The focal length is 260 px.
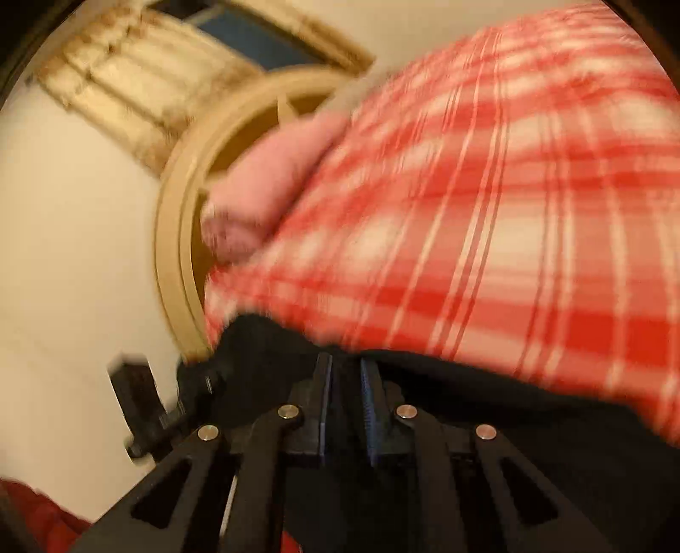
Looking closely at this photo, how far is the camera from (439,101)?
365 millimetres

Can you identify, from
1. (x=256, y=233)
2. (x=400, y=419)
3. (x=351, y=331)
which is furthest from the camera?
(x=256, y=233)

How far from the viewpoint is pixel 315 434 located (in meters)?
0.07

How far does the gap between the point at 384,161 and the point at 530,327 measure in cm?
35.8

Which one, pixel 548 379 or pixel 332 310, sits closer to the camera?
pixel 548 379

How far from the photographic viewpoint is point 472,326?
153mm

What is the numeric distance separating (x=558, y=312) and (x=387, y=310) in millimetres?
133

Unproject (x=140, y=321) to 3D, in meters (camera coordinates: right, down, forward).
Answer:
(-0.891, 0.127, 0.890)

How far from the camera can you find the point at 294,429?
2.75 inches

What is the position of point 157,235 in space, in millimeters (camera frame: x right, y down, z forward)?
(-776, -238, 874)

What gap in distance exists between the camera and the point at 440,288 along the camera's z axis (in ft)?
0.61

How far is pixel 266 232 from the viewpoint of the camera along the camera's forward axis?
65.8 cm

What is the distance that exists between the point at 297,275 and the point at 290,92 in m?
1.27

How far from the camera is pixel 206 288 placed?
90.8 cm

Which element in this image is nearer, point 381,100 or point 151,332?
point 381,100

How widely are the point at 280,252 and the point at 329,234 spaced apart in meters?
0.18

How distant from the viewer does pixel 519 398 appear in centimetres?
8.6

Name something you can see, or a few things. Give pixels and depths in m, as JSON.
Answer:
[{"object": "pants", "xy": [531, 425], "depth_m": 0.080}]
